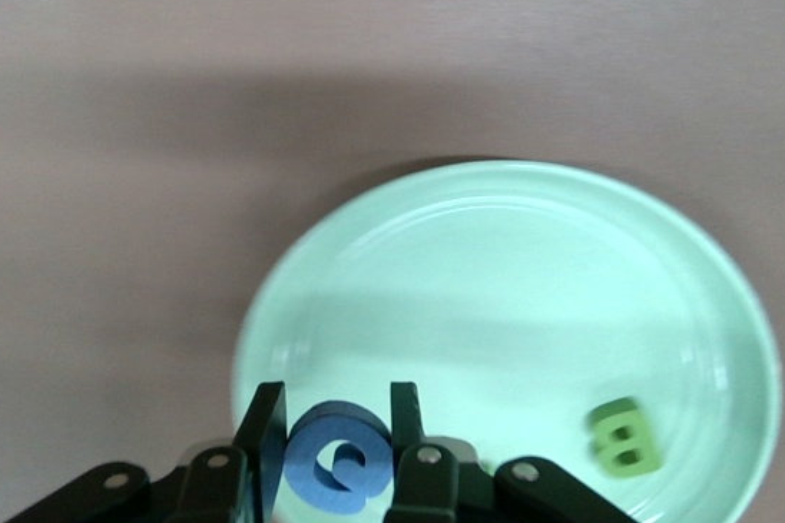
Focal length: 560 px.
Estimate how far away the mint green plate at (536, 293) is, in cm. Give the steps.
Physical size: about 18.1 cm
Opposite edges: (282, 257), (779, 404)
Apparent size = sqrt((779 - 282)^2 + (404 - 257)^2) = 518 px
Distance from the camera = focal length * physical size / apparent size = 560 * 18.1 / 518 = 19.6 cm
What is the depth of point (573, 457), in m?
0.229
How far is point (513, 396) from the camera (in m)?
0.226
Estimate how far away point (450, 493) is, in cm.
10.3
